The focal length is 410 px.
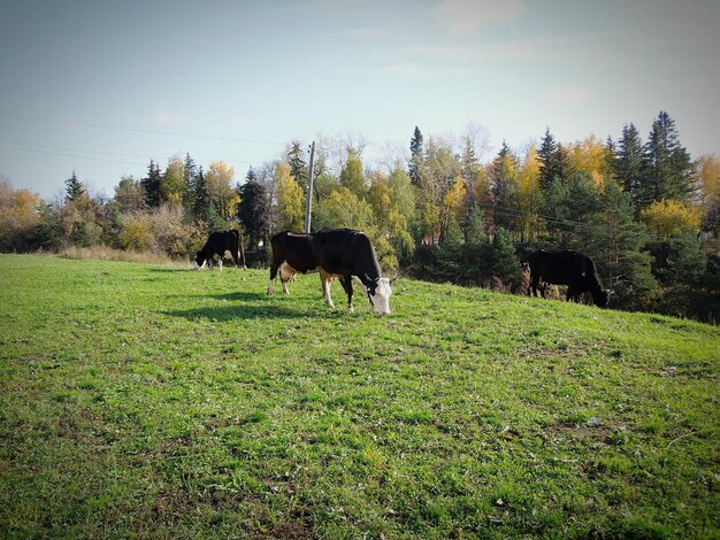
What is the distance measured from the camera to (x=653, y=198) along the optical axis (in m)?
57.3

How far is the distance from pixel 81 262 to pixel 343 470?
1222 inches

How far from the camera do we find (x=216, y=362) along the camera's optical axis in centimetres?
924

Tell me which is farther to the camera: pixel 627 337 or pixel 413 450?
pixel 627 337

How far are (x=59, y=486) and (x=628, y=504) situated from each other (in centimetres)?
674

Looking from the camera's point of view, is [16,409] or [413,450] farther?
[16,409]

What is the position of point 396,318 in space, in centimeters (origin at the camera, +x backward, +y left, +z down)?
(-1298, -115, 155)

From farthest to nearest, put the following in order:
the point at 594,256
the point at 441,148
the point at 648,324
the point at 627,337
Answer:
the point at 441,148
the point at 594,256
the point at 648,324
the point at 627,337

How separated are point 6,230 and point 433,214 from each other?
57.2 meters

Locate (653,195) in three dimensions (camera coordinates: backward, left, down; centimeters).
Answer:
(-5753, -4131, -1043)

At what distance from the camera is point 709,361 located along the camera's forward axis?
934cm

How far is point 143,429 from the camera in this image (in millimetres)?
6367

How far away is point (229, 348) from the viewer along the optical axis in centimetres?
1020

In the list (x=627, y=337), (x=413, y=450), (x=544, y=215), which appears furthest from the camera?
(x=544, y=215)

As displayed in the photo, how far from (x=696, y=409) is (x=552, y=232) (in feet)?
152

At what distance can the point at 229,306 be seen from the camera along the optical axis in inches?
579

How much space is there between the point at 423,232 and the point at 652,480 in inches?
2386

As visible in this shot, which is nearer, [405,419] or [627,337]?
[405,419]

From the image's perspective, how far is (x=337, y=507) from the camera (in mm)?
4770

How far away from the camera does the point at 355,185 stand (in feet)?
204

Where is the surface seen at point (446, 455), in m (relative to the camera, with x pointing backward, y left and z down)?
(-5.71, -1.21, 2.59)

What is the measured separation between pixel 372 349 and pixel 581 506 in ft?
19.4

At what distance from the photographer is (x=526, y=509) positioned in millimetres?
4680
